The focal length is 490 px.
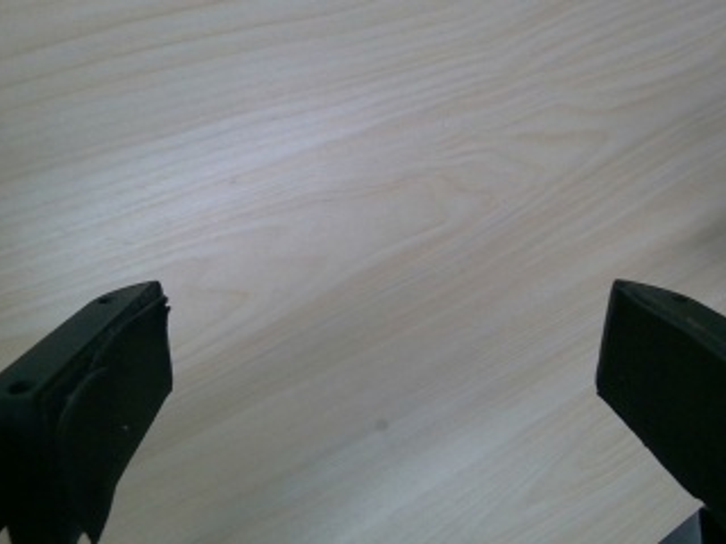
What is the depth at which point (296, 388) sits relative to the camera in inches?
9.04

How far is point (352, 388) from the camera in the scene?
0.24m

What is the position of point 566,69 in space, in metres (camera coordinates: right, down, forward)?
(0.120, -0.121, 0.299)

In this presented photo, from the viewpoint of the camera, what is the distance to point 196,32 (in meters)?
0.22

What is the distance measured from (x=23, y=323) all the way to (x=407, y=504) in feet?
0.64

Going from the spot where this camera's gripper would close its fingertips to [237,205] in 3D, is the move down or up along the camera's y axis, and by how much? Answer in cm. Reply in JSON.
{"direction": "up", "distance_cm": 3.8}

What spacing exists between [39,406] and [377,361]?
0.20 metres

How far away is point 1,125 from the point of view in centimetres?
19.0

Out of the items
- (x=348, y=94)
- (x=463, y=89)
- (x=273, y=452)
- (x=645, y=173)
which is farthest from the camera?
(x=645, y=173)

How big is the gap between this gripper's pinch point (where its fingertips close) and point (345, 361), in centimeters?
13.1

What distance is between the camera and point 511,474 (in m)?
0.27

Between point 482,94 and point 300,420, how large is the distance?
0.652ft

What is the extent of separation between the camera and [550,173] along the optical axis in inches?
11.44

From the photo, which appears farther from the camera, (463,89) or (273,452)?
(463,89)

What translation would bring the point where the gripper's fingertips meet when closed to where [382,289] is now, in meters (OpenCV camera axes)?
(0.006, 0.001, 0.134)

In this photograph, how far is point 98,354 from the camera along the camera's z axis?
7.0cm

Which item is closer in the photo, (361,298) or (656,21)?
(361,298)

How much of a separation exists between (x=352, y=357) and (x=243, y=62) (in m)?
0.15

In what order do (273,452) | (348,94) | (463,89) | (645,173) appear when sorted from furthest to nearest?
(645,173)
(463,89)
(348,94)
(273,452)

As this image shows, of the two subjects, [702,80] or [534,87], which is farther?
[702,80]

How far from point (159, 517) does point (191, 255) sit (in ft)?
0.38

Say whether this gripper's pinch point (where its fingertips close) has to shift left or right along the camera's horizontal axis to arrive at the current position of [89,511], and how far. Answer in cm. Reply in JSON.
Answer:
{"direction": "left", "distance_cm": 4.1}

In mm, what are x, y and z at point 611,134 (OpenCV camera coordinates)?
(152, -84, 309)

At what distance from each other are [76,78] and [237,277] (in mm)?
109

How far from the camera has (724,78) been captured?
1.147 ft

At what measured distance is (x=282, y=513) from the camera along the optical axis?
224 millimetres

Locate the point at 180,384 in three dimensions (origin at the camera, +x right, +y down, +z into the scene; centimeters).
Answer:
(-8.0, 4.9, 21.1)
